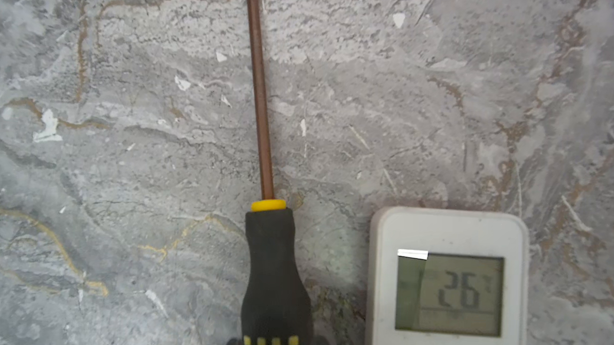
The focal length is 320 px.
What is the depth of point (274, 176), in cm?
13.2
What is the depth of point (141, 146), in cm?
13.4
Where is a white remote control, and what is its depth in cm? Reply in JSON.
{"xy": [446, 291], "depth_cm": 11.4}
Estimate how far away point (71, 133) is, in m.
0.14
